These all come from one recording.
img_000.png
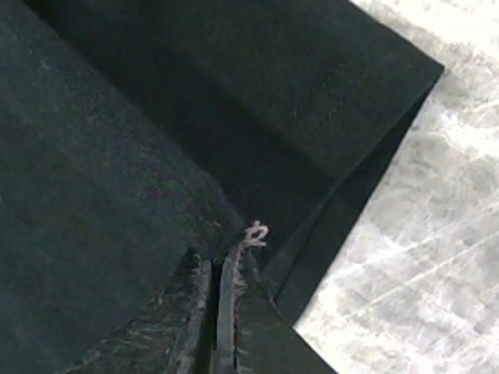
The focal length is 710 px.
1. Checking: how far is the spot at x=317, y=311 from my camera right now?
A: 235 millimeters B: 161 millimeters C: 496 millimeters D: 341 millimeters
A
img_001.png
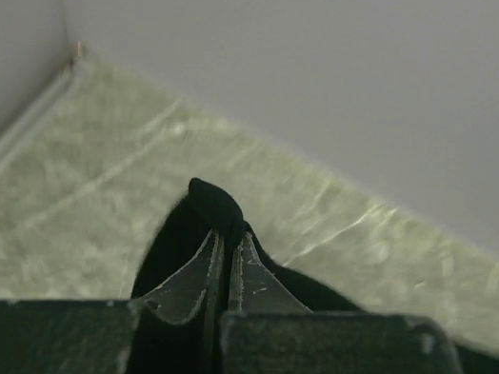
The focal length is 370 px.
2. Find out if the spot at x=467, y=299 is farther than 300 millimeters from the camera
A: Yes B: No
A
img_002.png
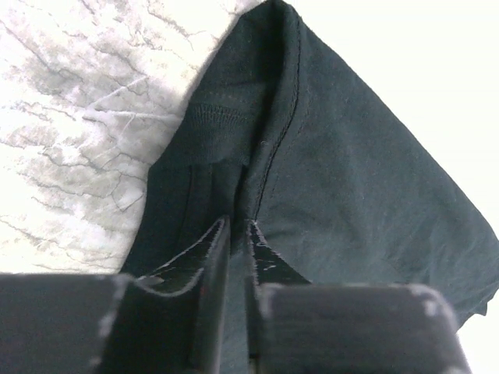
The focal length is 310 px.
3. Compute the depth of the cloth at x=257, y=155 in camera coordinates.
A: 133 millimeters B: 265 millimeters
A
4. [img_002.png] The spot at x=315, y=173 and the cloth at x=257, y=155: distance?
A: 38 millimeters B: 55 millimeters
A
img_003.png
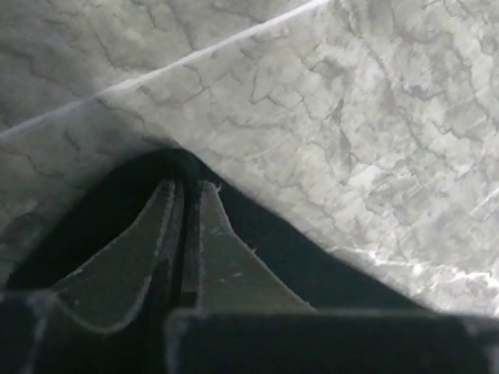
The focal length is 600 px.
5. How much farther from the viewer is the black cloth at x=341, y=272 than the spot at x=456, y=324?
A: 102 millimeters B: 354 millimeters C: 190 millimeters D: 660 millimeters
C
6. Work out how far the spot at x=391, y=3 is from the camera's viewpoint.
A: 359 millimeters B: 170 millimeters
B
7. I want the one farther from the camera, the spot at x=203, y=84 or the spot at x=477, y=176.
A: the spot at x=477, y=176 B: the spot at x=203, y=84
A
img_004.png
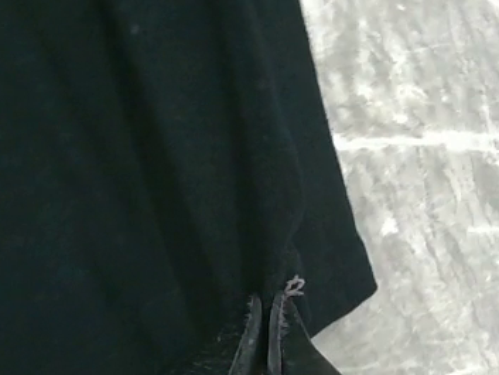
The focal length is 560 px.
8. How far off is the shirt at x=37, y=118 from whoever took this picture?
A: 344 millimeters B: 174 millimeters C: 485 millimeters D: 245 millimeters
B
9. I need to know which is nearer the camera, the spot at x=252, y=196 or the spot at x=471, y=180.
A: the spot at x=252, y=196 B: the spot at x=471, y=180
A
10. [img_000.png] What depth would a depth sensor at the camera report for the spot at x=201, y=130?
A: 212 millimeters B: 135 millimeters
A
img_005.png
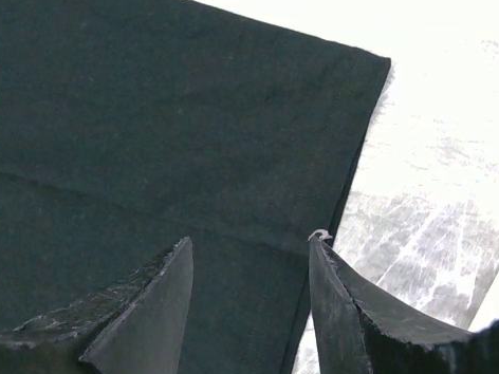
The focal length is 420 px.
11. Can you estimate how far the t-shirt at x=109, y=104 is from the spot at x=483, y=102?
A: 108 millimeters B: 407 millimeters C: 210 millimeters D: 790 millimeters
C
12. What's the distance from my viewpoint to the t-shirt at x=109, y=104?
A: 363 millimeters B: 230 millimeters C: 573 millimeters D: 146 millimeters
B
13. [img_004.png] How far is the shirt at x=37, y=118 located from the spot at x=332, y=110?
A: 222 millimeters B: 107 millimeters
B
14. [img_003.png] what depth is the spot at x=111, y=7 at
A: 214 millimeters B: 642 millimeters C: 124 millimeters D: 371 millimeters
C
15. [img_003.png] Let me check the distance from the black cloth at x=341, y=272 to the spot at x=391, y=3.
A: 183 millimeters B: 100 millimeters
B
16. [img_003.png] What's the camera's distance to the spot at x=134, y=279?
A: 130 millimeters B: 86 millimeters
B
